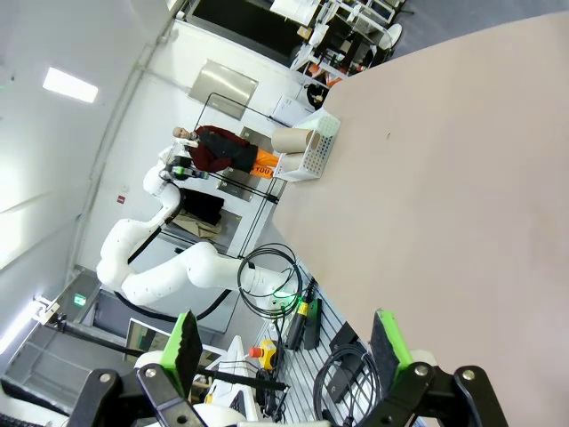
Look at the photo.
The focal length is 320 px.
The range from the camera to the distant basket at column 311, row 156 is 0.9m.
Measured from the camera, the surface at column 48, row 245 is 3.0m away.
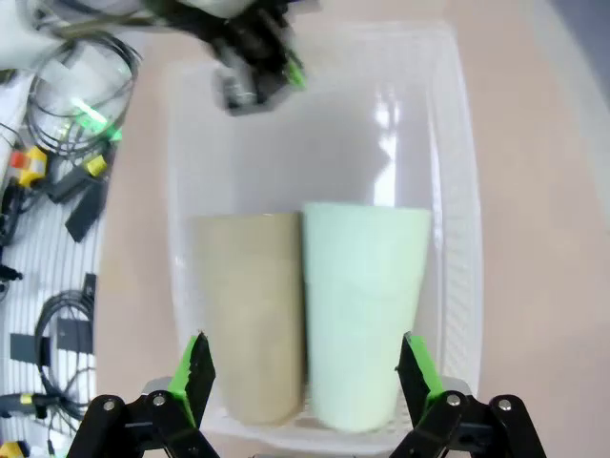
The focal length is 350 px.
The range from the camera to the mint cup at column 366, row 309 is 0.2m.
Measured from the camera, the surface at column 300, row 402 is 0.3m away.
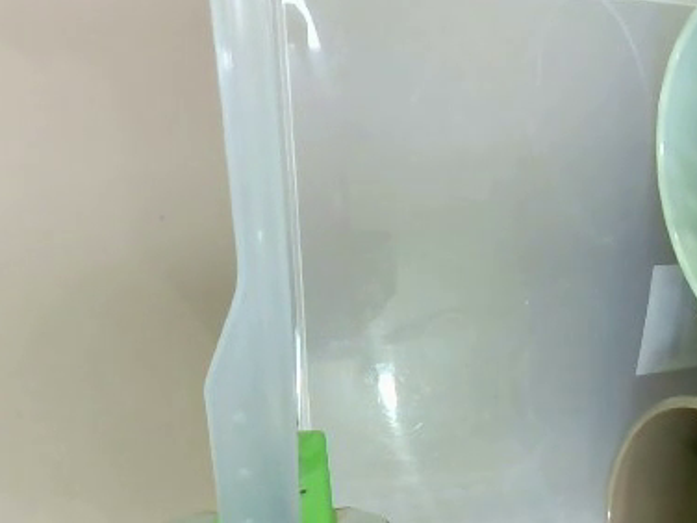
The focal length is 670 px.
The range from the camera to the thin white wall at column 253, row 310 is 0.1m.
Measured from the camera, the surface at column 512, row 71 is 0.2m away.
